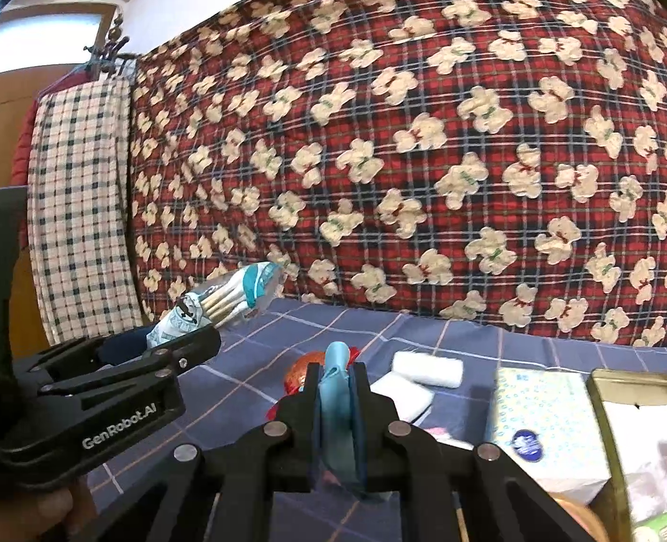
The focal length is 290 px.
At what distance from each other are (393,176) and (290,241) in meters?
0.226

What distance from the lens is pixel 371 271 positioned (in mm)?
482

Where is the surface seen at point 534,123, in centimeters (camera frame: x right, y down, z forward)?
(27.6, -21.2, 29.7)

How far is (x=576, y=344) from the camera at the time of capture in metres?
0.324

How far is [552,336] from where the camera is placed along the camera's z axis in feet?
1.210

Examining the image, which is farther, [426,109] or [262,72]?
[262,72]

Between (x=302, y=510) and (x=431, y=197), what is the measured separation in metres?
0.403

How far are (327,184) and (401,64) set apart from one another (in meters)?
0.240

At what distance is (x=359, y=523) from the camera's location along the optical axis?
5.50 inches

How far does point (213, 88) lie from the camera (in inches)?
21.44

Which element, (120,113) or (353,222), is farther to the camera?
(120,113)

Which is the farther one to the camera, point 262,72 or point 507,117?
point 262,72

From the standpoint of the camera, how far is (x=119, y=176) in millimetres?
733

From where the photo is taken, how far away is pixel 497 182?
0.350 meters

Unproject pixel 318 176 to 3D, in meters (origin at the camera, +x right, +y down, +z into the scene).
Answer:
(-0.025, -0.158, 0.468)

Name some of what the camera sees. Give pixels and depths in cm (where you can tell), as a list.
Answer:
- patterned tissue pack [539, 411]: 15.7 cm
- checked cloth [77, 197]
- open gold-coloured tin [601, 397]
- white roll [427, 368]: 29.1 cm

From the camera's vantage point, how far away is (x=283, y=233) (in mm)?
538

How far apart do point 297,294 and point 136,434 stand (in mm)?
522
